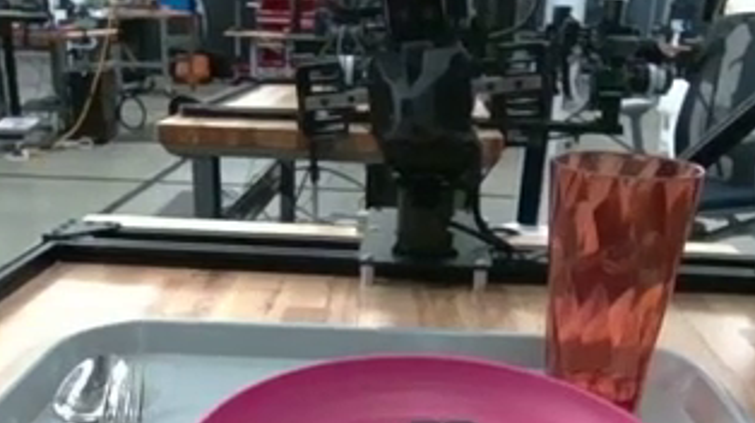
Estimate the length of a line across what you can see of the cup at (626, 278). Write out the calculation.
Actual size ≈ 7.5 cm
Edges: (549, 259), (670, 289)
Size in pixels = √((670 - 549)² + (289 - 259)²) = 125 px
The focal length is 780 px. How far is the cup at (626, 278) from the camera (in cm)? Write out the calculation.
Depth = focal length × actual size / size in pixels = 780 × 7.5 / 125 = 46.8 cm
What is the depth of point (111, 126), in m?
5.311
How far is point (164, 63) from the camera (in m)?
5.259
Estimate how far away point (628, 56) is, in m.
1.580
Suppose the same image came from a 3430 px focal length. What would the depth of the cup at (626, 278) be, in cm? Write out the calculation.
Depth = focal length × actual size / size in pixels = 3430 × 7.5 / 125 = 205.8 cm
